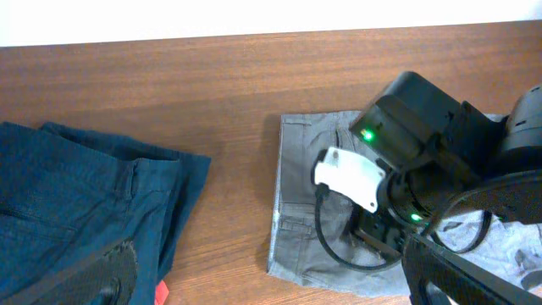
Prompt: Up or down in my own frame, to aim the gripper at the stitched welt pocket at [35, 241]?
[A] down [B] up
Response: A

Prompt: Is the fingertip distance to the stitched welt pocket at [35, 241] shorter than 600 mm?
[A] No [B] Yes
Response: B

